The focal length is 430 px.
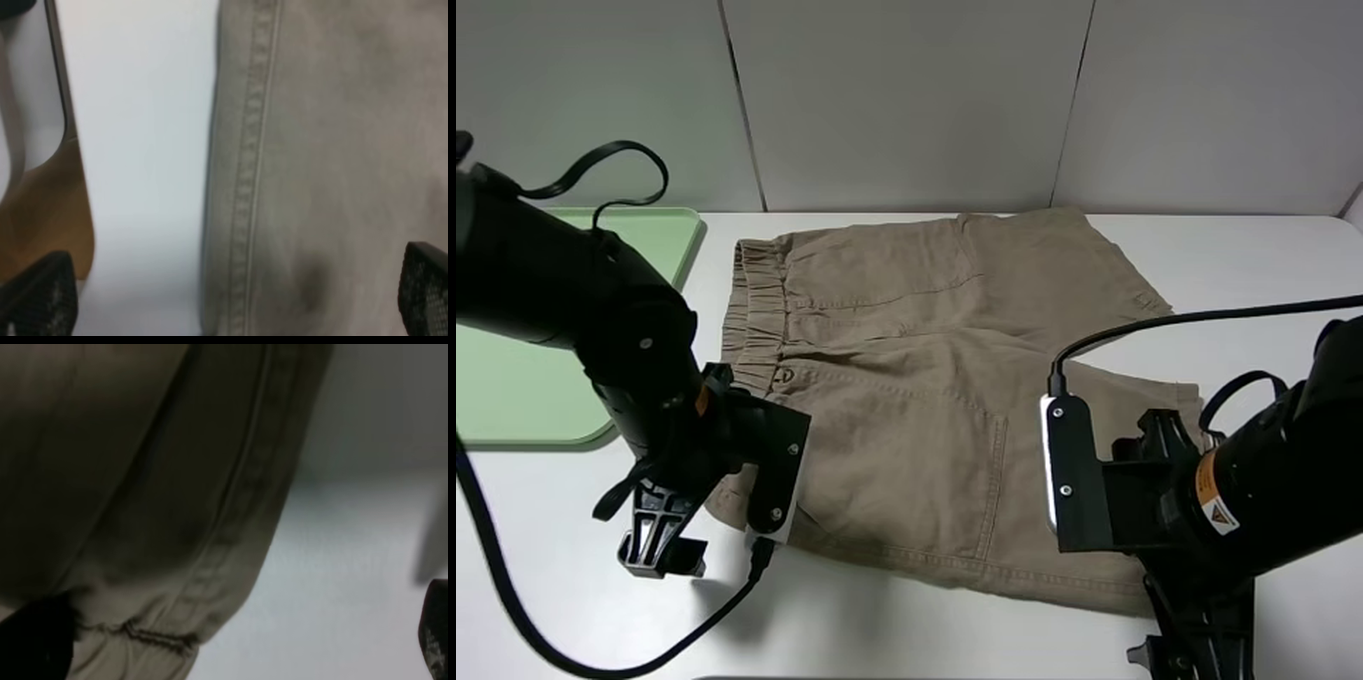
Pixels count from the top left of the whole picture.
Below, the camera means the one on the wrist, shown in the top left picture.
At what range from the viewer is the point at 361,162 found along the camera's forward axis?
0.590 feet

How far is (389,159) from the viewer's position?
0.18 metres

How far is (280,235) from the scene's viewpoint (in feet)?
0.60

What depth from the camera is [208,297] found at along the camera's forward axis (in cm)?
18.9

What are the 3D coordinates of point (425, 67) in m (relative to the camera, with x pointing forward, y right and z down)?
(0.171, 0.079, -0.040)

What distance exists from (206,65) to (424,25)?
85 millimetres

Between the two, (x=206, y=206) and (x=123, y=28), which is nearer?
(x=123, y=28)

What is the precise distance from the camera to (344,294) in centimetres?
19.6

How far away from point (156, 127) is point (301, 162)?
0.200 feet

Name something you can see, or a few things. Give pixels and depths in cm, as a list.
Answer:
- stitched hem (245, 182): 17.5 cm

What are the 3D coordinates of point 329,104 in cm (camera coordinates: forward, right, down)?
(17.1, 4.1, -2.5)

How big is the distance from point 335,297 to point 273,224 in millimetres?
48

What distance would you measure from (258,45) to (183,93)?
0.03m

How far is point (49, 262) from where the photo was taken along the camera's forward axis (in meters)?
0.10

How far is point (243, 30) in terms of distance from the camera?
0.16m

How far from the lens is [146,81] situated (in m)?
0.16

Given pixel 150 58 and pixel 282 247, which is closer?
pixel 150 58

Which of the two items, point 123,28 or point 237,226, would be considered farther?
point 237,226
